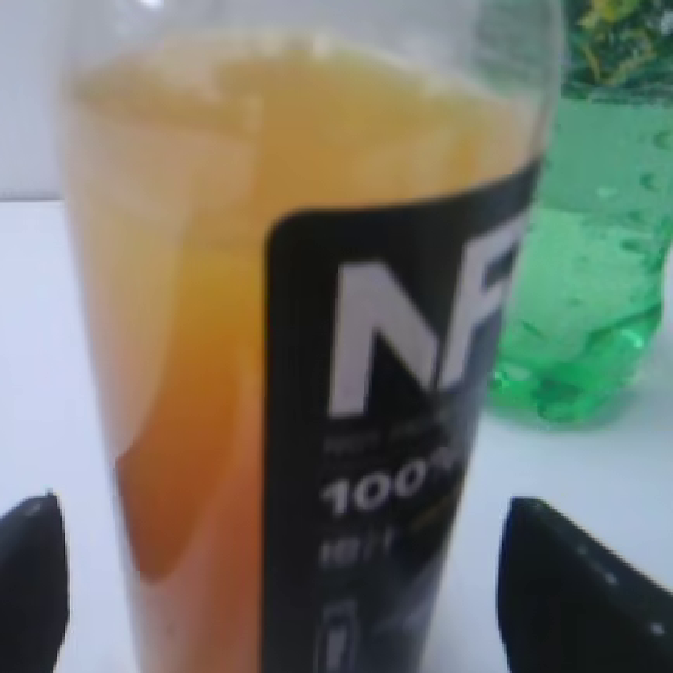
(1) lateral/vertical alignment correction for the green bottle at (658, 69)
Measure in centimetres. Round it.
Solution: 8 centimeters to the right, then 7 centimeters up
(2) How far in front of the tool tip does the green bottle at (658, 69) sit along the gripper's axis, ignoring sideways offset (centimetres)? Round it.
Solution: 7 centimeters
